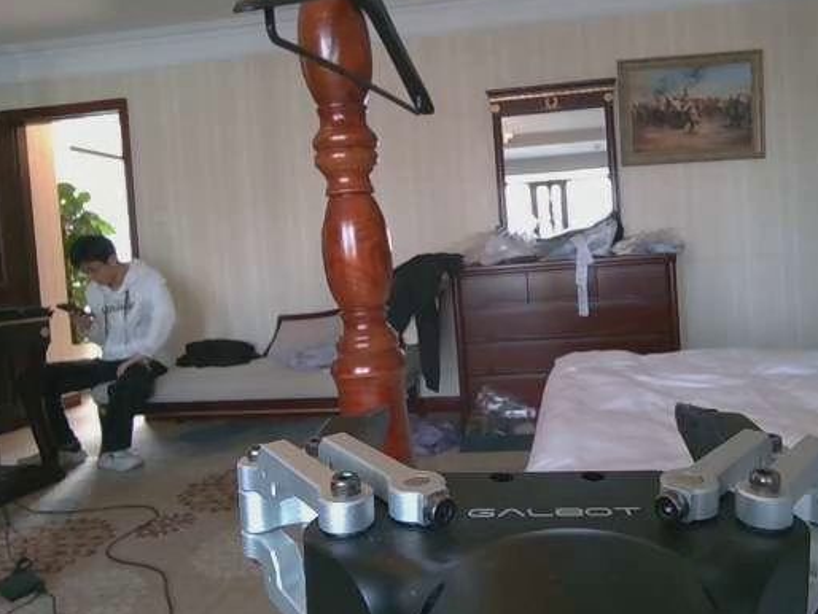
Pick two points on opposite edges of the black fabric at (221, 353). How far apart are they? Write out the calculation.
Actual span: about 41.4 cm
Opposite edges: (185, 353), (255, 353)
Span in the image = 255 - 185 = 70 px
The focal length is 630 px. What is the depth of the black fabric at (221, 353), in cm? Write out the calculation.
Distance = focal length * actual span / span in the image = 630 * 41.4 / 70 = 372.6 cm
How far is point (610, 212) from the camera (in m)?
3.644
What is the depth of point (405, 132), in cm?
383.9
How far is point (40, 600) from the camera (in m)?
1.865
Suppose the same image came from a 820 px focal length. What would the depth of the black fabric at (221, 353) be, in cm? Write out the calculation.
Distance = focal length * actual span / span in the image = 820 * 41.4 / 70 = 485.0 cm
